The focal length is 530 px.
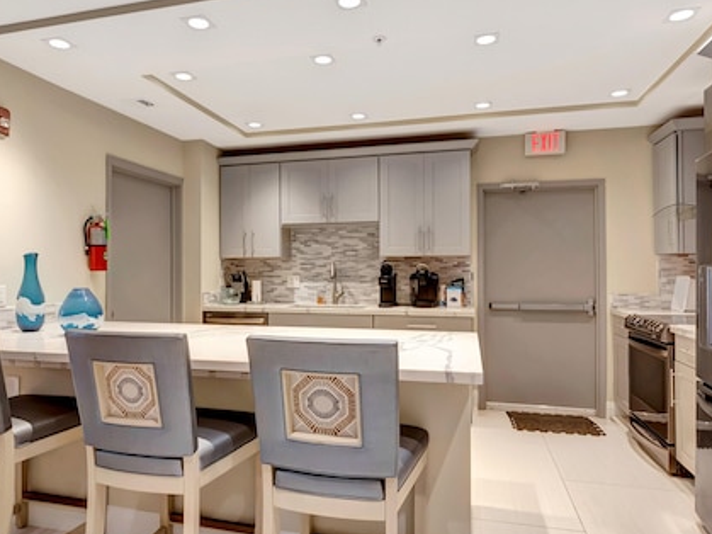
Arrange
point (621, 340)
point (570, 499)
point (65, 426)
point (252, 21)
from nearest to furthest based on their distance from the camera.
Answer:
point (65, 426), point (252, 21), point (570, 499), point (621, 340)

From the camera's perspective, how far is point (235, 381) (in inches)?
87.3

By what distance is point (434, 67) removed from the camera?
10.3 ft

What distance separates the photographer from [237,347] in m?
2.16

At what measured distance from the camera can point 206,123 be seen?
13.7 feet

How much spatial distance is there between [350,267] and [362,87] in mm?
2009

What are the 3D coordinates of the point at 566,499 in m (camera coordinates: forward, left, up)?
(2.97, -1.14, -1.27)

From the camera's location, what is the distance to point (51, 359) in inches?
79.1

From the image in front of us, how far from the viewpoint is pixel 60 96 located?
3.21 m

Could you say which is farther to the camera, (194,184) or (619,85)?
(194,184)

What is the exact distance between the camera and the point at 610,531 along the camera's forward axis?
2.62 m

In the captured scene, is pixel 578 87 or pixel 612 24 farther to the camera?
pixel 578 87

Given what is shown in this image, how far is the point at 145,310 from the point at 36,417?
2282 millimetres

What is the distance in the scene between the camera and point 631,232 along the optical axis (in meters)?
4.61

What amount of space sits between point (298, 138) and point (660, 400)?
11.1 feet

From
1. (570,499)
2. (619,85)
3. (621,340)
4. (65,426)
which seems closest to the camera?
(65,426)

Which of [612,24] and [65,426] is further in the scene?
[612,24]

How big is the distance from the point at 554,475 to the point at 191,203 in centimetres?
354

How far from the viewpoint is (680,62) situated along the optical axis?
3139 mm

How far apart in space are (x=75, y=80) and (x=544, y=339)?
13.7 ft

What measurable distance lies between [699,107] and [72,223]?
14.7ft

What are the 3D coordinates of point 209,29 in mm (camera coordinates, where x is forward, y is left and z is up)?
(2528, 712, 1149)

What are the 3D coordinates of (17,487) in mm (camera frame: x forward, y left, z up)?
(2437, 1627, -1057)
